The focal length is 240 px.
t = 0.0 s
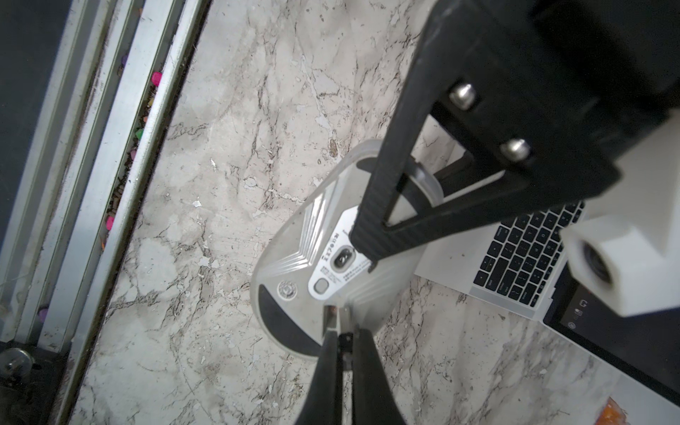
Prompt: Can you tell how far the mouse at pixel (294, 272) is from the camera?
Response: 10.8 cm

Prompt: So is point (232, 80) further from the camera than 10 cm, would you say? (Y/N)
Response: Y

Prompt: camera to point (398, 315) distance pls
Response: 29.8 cm

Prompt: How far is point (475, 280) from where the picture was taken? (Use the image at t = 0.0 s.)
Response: 29.4 cm

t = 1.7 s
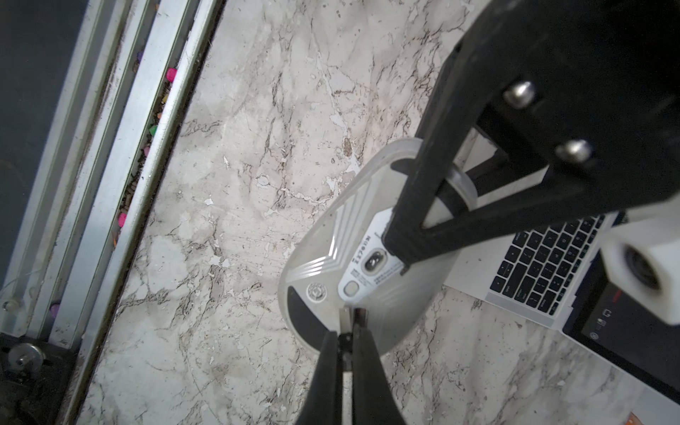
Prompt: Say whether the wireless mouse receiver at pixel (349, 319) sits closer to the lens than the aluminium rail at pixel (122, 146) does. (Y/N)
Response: Y

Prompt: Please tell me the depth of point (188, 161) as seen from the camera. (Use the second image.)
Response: 23.6 cm

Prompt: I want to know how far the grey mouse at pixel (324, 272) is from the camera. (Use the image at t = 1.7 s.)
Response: 10.5 cm

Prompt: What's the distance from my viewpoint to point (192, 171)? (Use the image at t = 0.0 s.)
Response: 24.1 cm

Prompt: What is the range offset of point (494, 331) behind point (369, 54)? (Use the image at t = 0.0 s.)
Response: 7.7 cm

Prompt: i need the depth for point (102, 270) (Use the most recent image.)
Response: 23.7 cm

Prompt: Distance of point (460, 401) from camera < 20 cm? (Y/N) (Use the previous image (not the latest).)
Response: N

